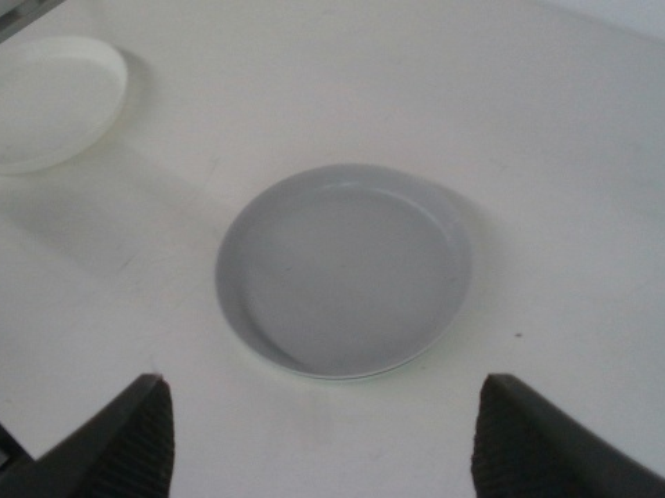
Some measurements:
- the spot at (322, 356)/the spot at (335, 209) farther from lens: spot at (335, 209)
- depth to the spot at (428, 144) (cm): 52.6
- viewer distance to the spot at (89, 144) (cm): 55.7
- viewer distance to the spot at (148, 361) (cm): 42.5
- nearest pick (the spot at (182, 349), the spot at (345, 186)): spot at (182, 349)
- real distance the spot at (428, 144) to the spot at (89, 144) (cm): 30.2
